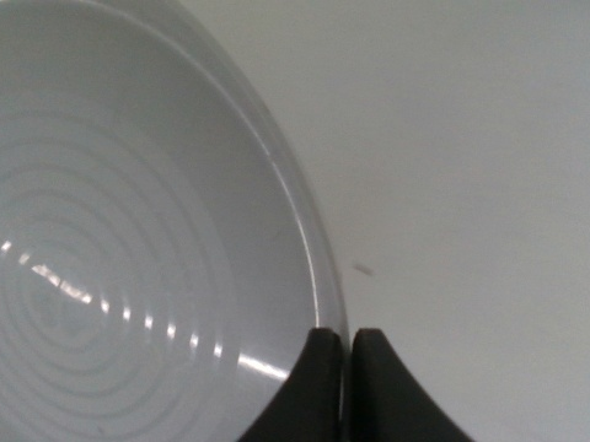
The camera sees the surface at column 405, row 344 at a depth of twenty-one centimetres.
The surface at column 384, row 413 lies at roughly eight centimetres from the camera.
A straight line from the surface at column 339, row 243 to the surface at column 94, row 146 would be ten centimetres long.
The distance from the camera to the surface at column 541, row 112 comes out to twenty centimetres.
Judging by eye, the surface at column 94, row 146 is fifteen centimetres from the camera.
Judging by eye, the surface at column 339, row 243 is twenty-two centimetres from the camera.
